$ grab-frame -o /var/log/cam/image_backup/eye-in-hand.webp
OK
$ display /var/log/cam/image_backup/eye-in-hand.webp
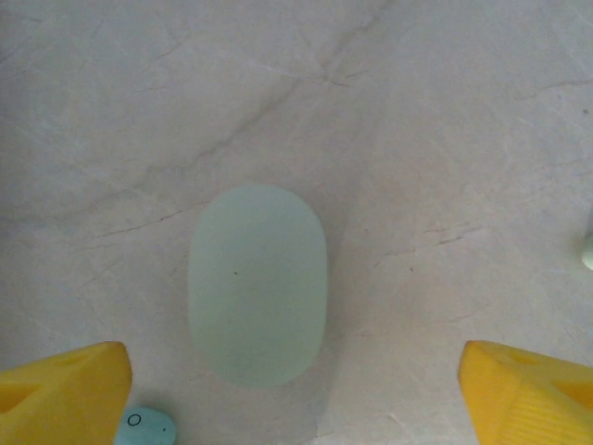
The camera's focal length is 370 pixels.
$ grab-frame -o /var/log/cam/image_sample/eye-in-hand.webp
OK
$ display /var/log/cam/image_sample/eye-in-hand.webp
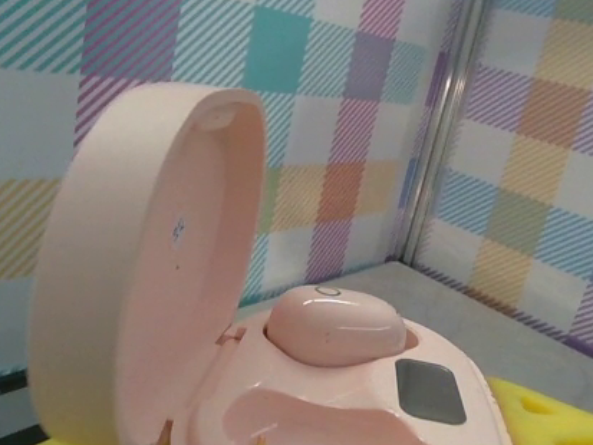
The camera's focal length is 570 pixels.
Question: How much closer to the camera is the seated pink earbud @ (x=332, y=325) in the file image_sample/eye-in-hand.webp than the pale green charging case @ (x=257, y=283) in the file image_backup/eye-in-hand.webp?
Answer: 4.7 centimeters

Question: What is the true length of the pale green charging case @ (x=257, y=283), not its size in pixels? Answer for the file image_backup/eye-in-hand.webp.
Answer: 7.2 centimeters

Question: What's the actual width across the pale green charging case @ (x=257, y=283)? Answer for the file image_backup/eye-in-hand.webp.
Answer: 5.0 centimeters

